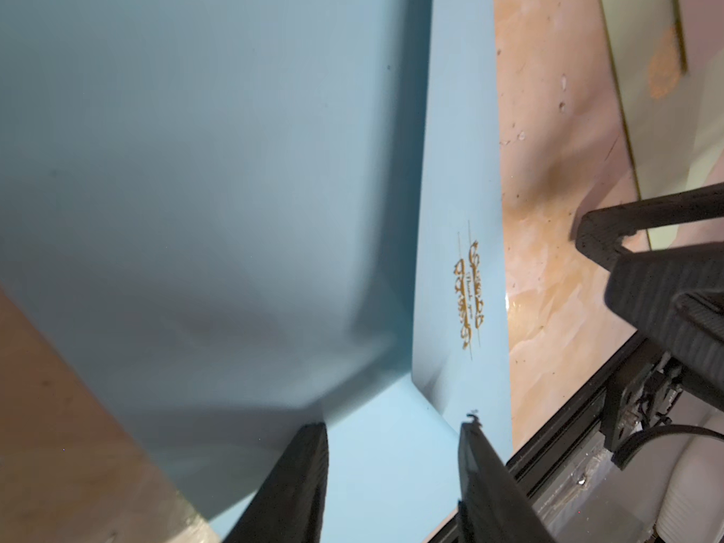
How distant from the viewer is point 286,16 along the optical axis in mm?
63

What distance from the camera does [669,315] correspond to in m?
0.093

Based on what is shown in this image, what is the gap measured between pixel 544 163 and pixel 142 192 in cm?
11.7

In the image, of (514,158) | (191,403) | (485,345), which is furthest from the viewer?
(485,345)

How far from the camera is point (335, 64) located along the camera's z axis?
7.1 cm

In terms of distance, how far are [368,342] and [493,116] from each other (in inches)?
2.78

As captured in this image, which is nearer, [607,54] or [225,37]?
[225,37]

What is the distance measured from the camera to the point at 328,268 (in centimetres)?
8.9

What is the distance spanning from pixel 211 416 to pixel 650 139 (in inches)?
7.78

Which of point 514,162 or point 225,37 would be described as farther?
point 514,162

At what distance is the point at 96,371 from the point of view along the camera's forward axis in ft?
0.234

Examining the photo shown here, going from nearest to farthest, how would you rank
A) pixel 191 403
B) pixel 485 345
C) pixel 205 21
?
pixel 205 21, pixel 191 403, pixel 485 345

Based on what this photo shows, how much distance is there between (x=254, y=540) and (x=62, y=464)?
41 mm

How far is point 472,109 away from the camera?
92 mm

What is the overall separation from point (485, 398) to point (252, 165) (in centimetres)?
12.7

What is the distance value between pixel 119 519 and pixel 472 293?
0.345 feet

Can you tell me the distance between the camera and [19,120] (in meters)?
0.053

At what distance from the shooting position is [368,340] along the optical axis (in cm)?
10.5

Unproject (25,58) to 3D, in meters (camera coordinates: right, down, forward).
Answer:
(-0.046, -0.027, 0.050)

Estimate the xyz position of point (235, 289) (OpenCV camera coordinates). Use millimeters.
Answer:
(-27, 3, 79)

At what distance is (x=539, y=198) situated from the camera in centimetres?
12.4

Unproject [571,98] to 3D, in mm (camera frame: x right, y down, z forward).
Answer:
(71, -55, 113)

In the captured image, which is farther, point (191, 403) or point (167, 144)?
point (191, 403)
